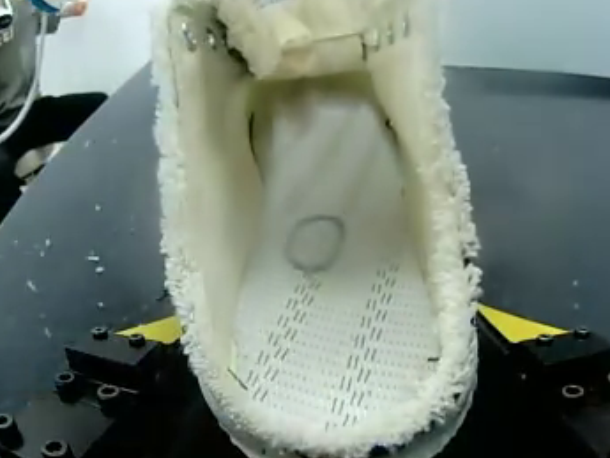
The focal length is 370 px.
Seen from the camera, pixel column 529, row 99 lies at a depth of 27.2 centimetres.
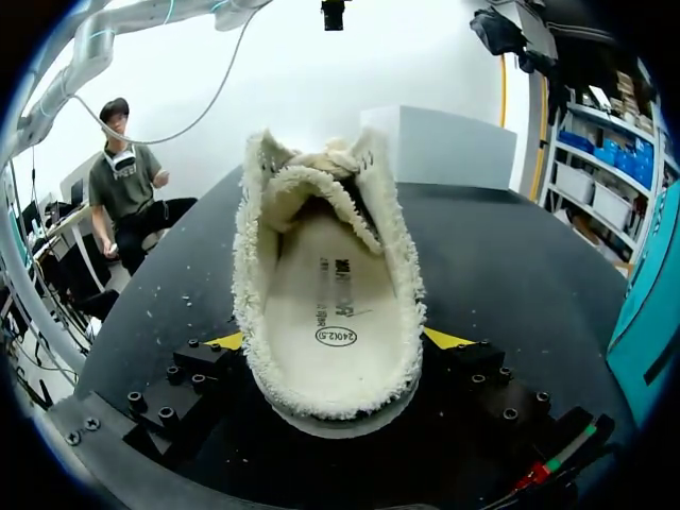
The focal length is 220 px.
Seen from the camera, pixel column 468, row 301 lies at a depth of 14.1 centimetres.
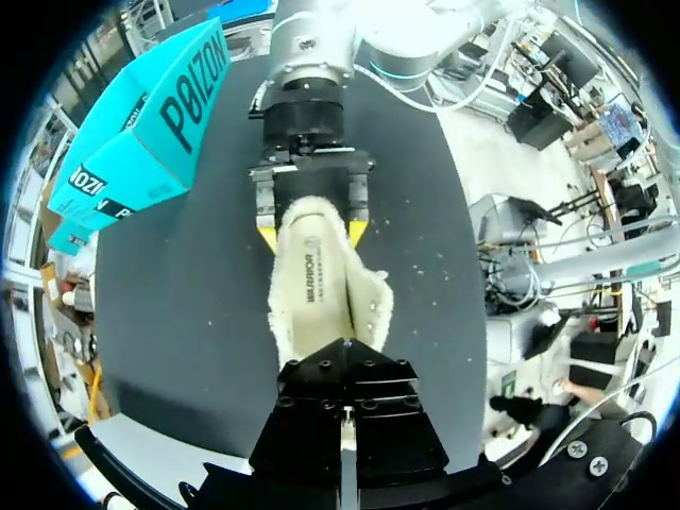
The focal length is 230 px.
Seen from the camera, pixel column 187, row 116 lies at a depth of 22.3 centimetres.
